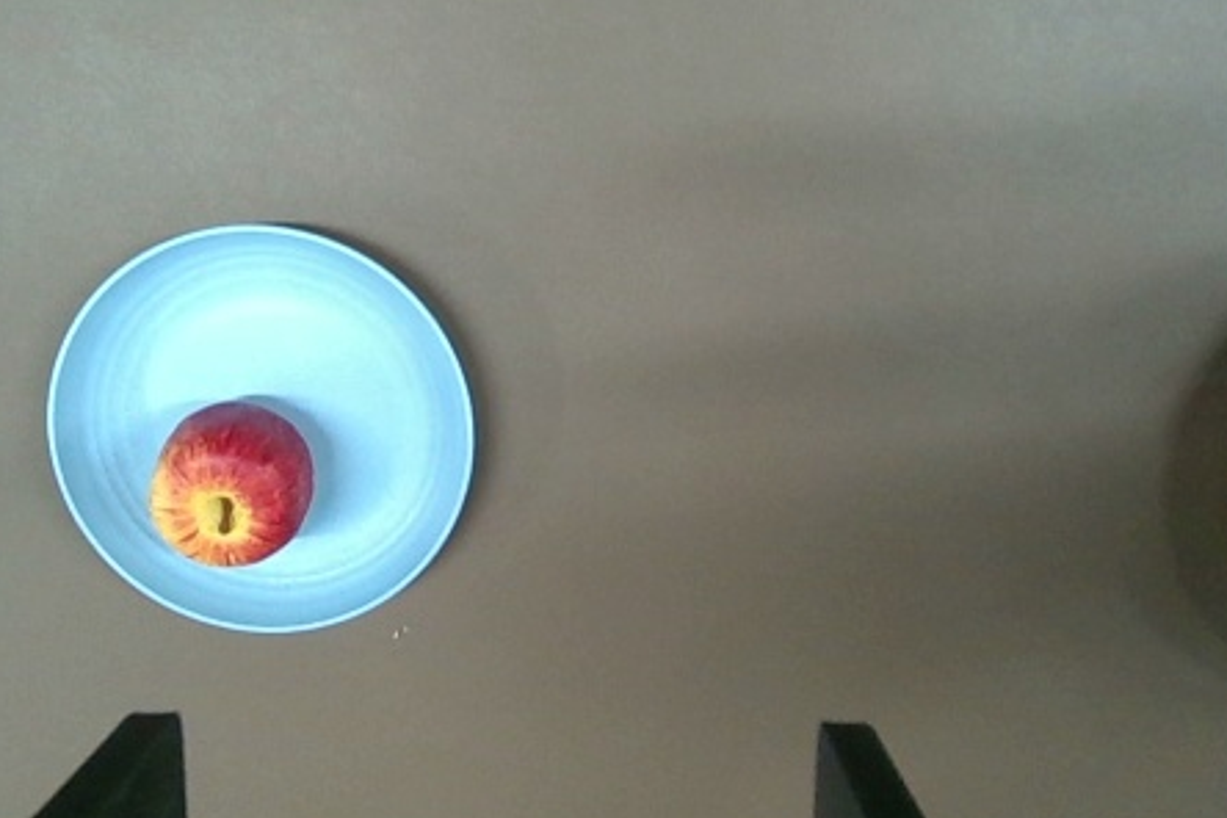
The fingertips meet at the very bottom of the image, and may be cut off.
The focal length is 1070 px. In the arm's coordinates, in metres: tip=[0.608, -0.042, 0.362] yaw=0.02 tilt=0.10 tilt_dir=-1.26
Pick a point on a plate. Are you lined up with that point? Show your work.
Plate: pixel (382, 396)
Spot straight below the gripper: (526, 368)
Gap right in the picture ~ -0.069 m
Gap up in the picture ~ -0.011 m
Picture right, in the arm's axes = (cos(yaw), sin(yaw)) = (cos(0.02), sin(0.02)) = (1.000, 0.020)
Picture up, in the arm's axes = (-sin(yaw), cos(yaw)) = (-0.020, 1.000)
Move = gap right * picture right + gap up * picture up = -0.069 * (1.000, 0.020) + (-0.011) * (-0.020, 1.000) = (-0.069, -0.012) m
Goal = tip + move = (0.608, -0.042) + (-0.069, -0.012) = (0.539, -0.054) m
Distance to move = sqrt((-0.069)**2 + (-0.012)**2) = 0.070 m
Lined up (within 0.02 m)? 0.070 >= 0.02, so no
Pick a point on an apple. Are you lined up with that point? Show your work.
Apple: pixel (233, 484)
Spot straight below the gripper: (526, 368)
Gap right in the picture ~ -0.127 m
Gap up in the picture ~ -0.036 m
Picture right, in the arm's axes = (cos(yaw), sin(yaw)) = (cos(0.02), sin(0.02)) = (1.000, 0.020)
Picture up, in the arm's axes = (-sin(yaw), cos(yaw)) = (-0.020, 1.000)
Move = gap right * picture right + gap up * picture up = -0.127 * (1.000, 0.020) + (-0.036) * (-0.020, 1.000) = (-0.126, -0.039) m
Goal = tip + move = (0.608, -0.042) + (-0.126, -0.039) = (0.482, -0.081) m
Distance to move = sqrt((-0.126)**2 + (-0.039)**2) = 0.132 m
Lined up (within 0.02 m)? 0.132 >= 0.02, so no
